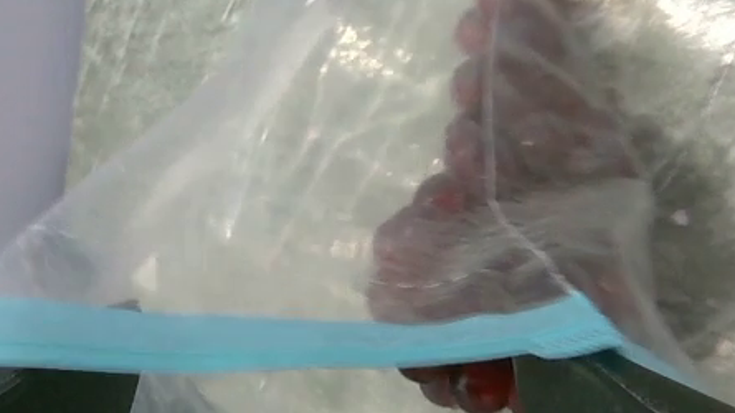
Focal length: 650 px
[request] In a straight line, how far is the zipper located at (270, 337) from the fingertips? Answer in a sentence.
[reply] I'd put it at 1.4 inches.
